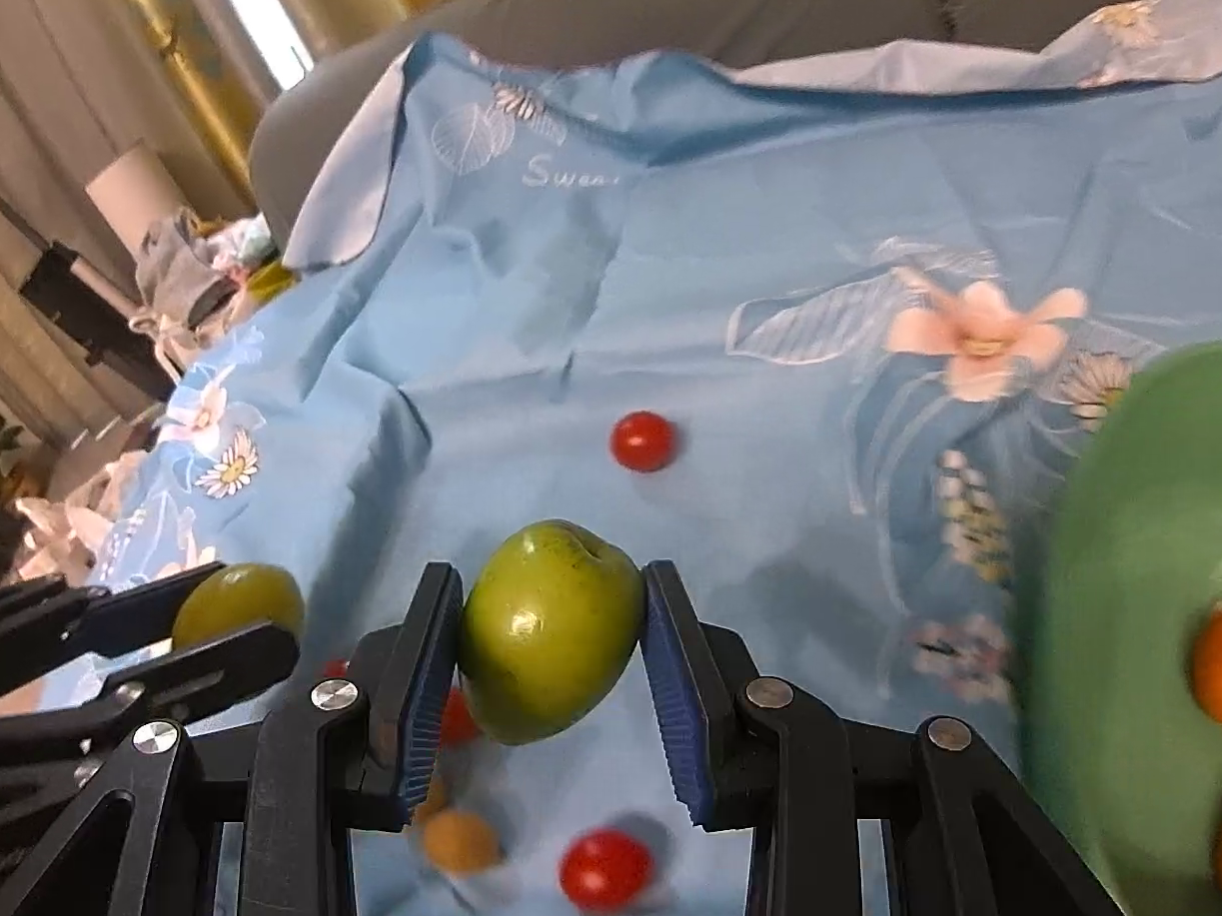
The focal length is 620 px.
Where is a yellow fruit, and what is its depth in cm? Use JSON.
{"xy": [456, 841], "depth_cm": 17.3}
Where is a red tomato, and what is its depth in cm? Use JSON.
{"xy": [606, 868], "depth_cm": 14.9}
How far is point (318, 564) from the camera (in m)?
0.276
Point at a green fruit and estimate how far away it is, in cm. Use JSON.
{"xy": [551, 619], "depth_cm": 9.9}
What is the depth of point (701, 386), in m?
0.288
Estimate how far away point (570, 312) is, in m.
0.350
